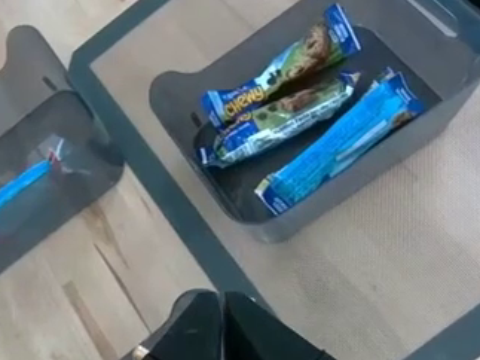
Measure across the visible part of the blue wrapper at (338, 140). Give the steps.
Actual span ≈ 13.4 cm
Edge pixels: (262, 199), (407, 88)
Apparent span = √((407 - 262)² + (199 - 88)²) = 183 px
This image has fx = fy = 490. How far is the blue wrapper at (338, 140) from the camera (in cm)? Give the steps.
Distance from the camera = focal length · actual span / apparent span = 490 · 13.4 / 183 = 35.9 cm
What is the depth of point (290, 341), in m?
0.081
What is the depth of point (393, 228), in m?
0.352
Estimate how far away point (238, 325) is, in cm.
8.9
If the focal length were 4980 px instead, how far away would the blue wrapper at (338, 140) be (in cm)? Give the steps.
Distance from the camera = focal length · actual span / apparent span = 4980 · 13.4 / 183 = 364.7 cm
